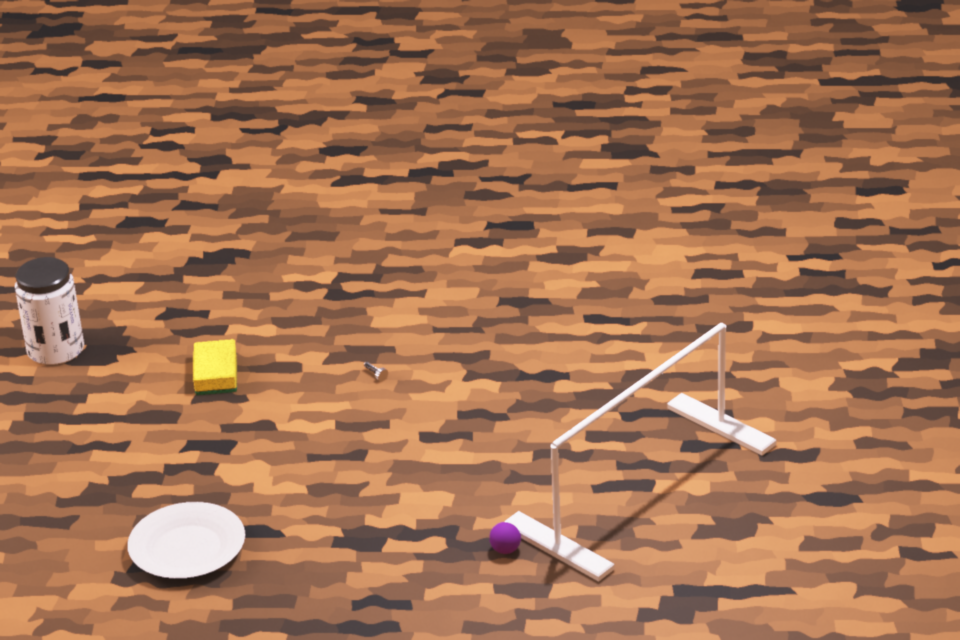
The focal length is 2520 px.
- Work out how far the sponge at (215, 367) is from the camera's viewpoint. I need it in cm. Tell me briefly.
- 345 cm, roughly.
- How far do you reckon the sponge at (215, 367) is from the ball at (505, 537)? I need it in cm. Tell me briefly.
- Close to 55 cm.
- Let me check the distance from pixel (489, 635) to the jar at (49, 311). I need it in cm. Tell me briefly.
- roughly 85 cm
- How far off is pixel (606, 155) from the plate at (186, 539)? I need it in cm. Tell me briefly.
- 107 cm or so.
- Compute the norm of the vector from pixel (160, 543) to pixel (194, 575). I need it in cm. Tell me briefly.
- roughly 10 cm
